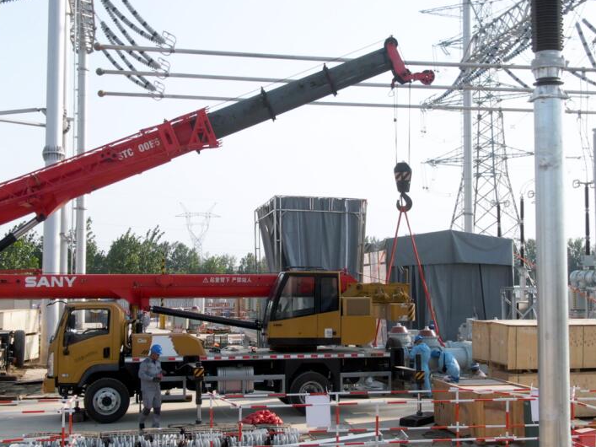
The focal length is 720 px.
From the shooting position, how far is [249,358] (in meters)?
14.5

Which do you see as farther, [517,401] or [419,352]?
[419,352]

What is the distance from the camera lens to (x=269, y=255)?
2224 cm

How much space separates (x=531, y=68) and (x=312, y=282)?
30.4ft

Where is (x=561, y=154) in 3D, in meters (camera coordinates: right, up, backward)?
(2.07, 0.54, -5.73)

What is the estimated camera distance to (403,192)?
1503cm

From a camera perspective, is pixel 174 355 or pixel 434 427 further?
pixel 174 355

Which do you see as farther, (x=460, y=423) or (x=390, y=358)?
(x=390, y=358)

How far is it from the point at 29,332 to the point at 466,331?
14.5 meters

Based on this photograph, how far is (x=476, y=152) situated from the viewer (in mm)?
47065

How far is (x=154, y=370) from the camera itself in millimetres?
12917

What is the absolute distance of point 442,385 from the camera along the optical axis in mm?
12920

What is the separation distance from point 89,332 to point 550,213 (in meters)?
10.5

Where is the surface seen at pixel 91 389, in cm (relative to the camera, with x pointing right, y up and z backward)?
(-389, -312, -1363)

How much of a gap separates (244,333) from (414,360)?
17.0 ft

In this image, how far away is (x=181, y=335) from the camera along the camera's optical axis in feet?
46.6

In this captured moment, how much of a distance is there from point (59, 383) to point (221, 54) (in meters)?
7.29

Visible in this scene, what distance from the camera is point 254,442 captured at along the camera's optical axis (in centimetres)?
1075

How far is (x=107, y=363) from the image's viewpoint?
13814 millimetres

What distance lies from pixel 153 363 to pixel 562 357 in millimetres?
8895

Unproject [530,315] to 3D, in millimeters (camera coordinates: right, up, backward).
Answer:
(7855, -3117, -24534)
